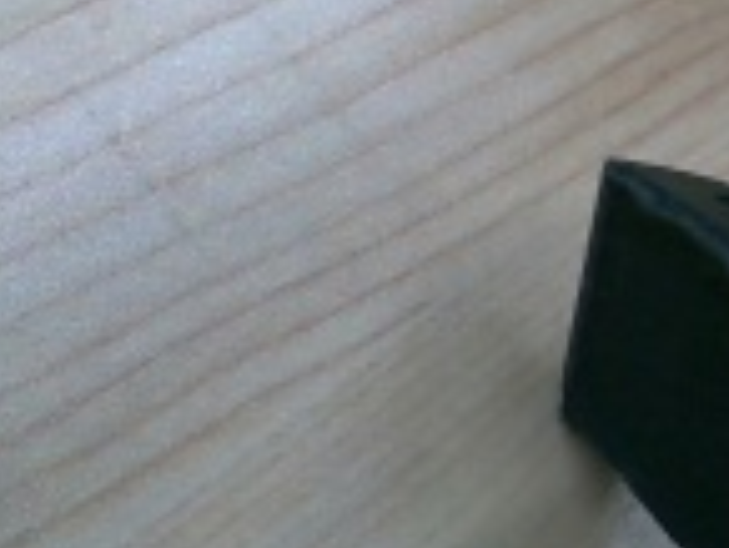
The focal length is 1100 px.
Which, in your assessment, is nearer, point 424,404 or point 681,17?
point 424,404

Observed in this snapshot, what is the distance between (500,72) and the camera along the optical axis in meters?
0.123

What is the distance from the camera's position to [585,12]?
12.8cm

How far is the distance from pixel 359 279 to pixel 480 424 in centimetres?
1.7

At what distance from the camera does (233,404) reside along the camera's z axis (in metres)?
0.101

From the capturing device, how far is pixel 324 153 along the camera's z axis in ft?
0.373

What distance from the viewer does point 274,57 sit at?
11.7cm

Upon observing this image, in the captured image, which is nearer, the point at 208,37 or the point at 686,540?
the point at 686,540

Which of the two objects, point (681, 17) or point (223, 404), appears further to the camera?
point (681, 17)

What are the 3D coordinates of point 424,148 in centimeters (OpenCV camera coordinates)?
(0.6, -1.3, 11.7)

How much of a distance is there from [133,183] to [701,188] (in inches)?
1.99

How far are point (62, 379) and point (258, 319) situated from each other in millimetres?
19

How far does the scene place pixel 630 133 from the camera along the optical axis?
0.403ft

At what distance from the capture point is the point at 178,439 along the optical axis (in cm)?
9.8

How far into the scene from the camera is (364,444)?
102 mm

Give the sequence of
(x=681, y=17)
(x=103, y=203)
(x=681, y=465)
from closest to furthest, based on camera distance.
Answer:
(x=681, y=465), (x=103, y=203), (x=681, y=17)

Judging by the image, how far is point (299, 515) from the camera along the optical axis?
9.8cm

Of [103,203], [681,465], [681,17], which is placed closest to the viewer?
[681,465]

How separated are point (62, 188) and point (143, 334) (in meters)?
0.017

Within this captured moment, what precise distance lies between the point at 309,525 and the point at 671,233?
3.9 centimetres

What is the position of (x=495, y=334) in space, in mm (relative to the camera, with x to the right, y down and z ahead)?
(12, 6, 110)

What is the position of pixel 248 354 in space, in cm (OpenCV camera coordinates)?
(-1.1, 0.8, 10.3)

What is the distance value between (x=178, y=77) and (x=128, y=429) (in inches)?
1.51
